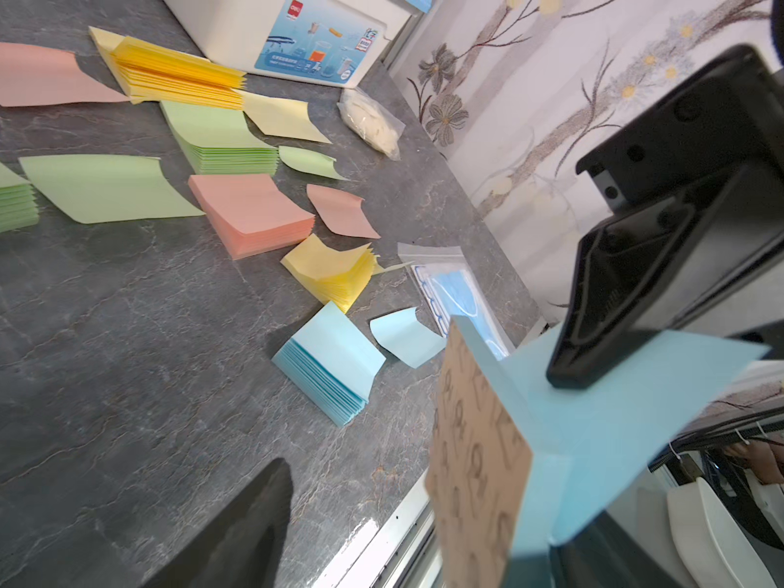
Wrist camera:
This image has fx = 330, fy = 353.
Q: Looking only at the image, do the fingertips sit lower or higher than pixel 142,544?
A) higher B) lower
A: A)
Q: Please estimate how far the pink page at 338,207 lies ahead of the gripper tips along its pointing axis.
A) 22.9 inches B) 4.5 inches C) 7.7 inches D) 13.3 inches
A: D)
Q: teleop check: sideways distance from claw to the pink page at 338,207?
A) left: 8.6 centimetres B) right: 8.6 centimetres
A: A)
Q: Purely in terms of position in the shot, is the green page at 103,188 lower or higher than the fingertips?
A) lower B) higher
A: B)
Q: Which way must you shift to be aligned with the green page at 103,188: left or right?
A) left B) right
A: A)
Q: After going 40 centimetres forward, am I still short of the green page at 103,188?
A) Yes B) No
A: B)
